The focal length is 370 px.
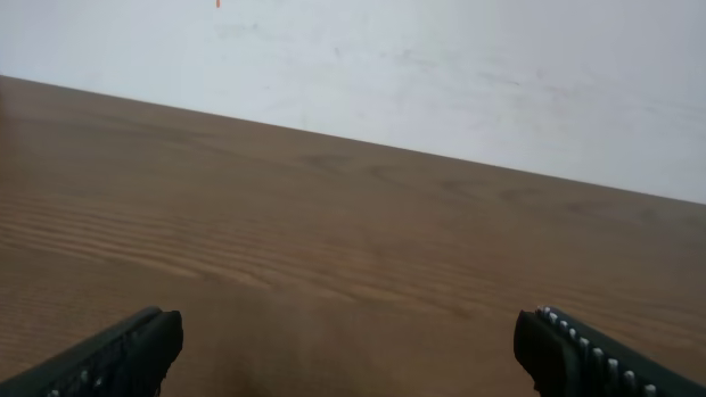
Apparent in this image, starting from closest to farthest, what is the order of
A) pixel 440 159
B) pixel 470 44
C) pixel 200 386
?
pixel 200 386, pixel 470 44, pixel 440 159

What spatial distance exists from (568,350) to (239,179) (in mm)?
418

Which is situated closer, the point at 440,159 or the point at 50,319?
the point at 50,319

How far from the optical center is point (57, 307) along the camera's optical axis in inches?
10.42

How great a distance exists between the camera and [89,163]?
422 millimetres

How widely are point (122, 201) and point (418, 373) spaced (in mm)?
328

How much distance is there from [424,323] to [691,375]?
23.8 cm

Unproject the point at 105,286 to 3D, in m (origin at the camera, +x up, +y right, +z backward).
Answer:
(-0.069, -0.194, -0.287)

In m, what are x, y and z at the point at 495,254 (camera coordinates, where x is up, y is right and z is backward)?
(-0.063, 0.161, -0.415)

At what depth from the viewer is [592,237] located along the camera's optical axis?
0.487 meters

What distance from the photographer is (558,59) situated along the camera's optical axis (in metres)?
0.546

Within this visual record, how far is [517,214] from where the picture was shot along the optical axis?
0.500 metres

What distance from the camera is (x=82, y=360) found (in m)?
0.066

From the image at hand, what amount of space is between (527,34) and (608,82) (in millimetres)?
156

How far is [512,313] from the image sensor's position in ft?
1.124

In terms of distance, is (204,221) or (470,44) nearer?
(204,221)

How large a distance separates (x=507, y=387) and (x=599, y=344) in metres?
0.243

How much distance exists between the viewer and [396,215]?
0.446 metres

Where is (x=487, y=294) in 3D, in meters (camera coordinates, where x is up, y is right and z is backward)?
(-0.093, 0.131, -0.359)

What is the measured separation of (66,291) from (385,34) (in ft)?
1.576

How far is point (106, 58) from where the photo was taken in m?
0.561

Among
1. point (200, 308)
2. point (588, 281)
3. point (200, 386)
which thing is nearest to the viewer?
point (200, 386)

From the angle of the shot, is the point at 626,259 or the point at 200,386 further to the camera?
the point at 626,259
